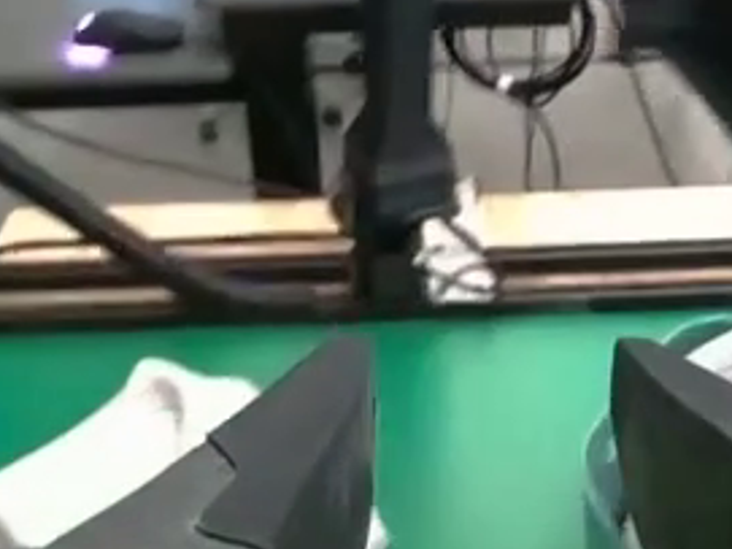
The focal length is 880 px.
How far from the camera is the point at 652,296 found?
0.712 meters

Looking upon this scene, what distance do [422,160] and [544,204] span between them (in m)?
0.238

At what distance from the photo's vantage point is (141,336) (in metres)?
0.725

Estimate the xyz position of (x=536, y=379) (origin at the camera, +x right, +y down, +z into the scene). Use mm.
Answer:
(130, 79, 666)

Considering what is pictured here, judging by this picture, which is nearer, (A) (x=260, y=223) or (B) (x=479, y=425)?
(B) (x=479, y=425)

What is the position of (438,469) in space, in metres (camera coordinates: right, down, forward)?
(0.051, 0.132, 0.603)

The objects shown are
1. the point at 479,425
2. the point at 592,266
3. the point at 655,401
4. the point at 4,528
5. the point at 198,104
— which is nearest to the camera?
the point at 655,401

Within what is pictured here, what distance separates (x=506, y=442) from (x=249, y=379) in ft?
0.658

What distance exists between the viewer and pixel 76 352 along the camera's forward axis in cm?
71.1

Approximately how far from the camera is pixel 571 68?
1552 mm

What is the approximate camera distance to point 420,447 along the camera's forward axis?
24.36 inches

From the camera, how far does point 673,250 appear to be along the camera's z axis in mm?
750

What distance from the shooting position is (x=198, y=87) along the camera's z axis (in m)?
0.979

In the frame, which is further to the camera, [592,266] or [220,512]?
[592,266]

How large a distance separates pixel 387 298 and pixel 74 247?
0.290m

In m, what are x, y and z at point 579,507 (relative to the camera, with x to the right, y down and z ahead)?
(0.140, 0.151, 0.573)

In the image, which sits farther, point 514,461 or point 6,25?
point 6,25

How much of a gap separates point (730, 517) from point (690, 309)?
0.683 m

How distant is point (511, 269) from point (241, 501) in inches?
27.52

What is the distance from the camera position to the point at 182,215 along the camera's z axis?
2.784 feet

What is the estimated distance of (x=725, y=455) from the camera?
0.074m

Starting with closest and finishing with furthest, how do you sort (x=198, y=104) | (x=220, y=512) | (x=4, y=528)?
(x=220, y=512) < (x=4, y=528) < (x=198, y=104)

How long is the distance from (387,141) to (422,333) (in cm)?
17.4
